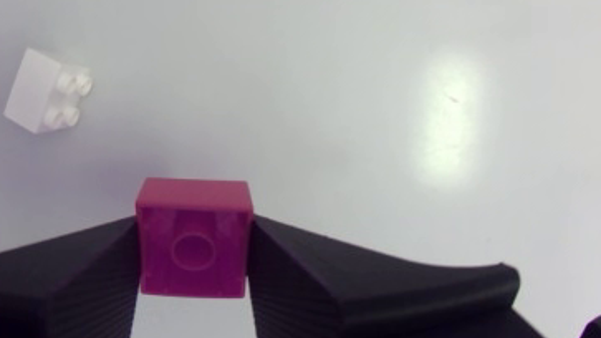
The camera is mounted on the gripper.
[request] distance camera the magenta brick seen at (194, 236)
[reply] 9.5 centimeters
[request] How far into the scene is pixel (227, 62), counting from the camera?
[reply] 15.7 centimeters
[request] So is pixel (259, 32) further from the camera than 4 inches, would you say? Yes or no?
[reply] yes
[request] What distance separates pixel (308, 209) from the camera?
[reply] 17.4 centimeters
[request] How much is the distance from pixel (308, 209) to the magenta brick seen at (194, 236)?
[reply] 8.5 centimeters
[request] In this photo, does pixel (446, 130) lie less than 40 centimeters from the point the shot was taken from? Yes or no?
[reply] yes
